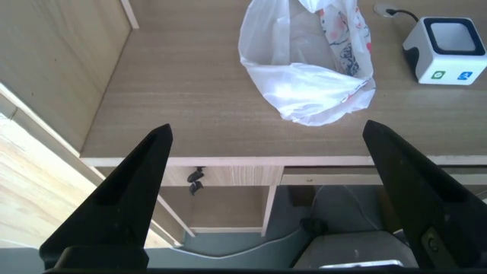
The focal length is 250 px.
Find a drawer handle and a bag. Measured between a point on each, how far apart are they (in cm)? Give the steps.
Drawer handle: pixel (196, 175), depth ≈ 40.4 cm
Bag: pixel (305, 48), depth ≈ 48.9 cm
Offset across the image ≈ 30.7 cm
Depth offset = 48.9 - 40.4 = 8.5 cm
Total distance = √(offset across the image² + depth offset²) = √(30.7² + 8.5²) = 31.9 cm
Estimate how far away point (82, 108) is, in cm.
38.0
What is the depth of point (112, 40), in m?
0.462
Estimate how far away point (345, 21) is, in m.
0.452
